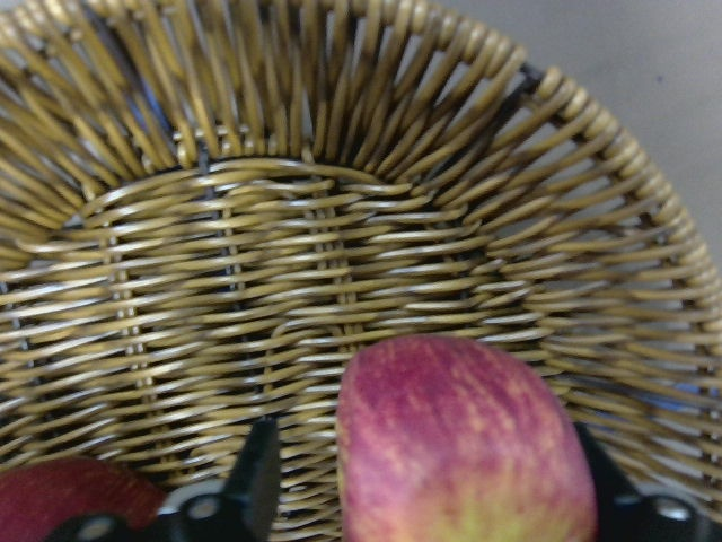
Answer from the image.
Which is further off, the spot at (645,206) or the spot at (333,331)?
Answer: The more distant is the spot at (333,331).
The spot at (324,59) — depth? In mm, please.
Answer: Close to 115 mm.
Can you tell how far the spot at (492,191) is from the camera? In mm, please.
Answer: Somewhere near 139 mm.
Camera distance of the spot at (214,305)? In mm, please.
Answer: 151 mm from the camera.
